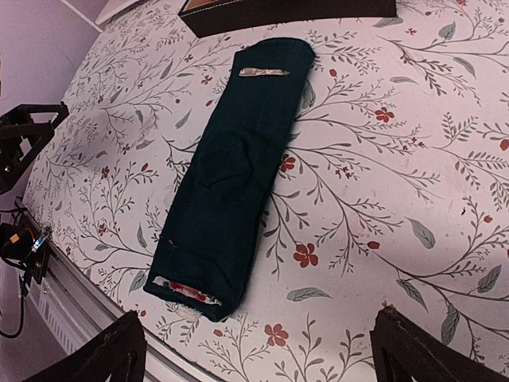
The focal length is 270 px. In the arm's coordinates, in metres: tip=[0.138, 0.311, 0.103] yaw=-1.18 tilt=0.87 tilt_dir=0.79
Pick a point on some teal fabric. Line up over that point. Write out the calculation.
Teal fabric: pixel (205, 251)
Spot straight below the gripper: (316, 304)
Error right in the image ≈ -0.082 m
Error up in the image ≈ 0.042 m
Image right, in the arm's axes = (cos(yaw), sin(yaw)) = (cos(-1.18), sin(-1.18)) = (0.381, -0.925)
Image up, in the arm's axes = (-sin(yaw), cos(yaw)) = (0.925, 0.381)
Move = error right × image right + error up × image up = -0.082 × (0.381, -0.925) + 0.042 × (0.925, 0.381) = (0.008, 0.092) m
Target = tip + move = (0.138, 0.311) + (0.008, 0.092) = (0.146, 0.403) m
Length of the move = √(0.008² + 0.092²) = 0.092 m
Lined up before the move (within 0.02 m)? 0.092 ≥ 0.02, so no
